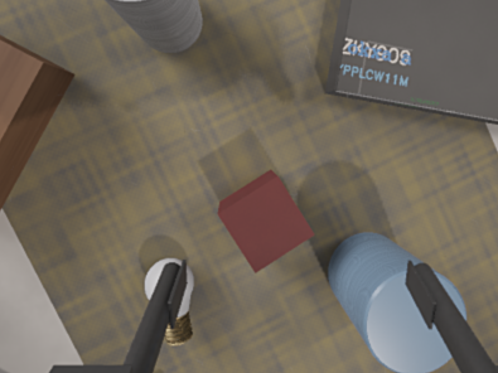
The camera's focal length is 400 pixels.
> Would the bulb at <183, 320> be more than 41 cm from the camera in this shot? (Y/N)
N
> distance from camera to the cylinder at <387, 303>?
About 16.4 cm
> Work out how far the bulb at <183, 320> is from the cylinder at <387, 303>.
About 10.1 cm
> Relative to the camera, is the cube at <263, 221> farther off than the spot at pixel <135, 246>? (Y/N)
N
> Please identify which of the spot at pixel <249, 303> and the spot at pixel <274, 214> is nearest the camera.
The spot at pixel <274, 214>
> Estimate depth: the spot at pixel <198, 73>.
About 20.7 cm
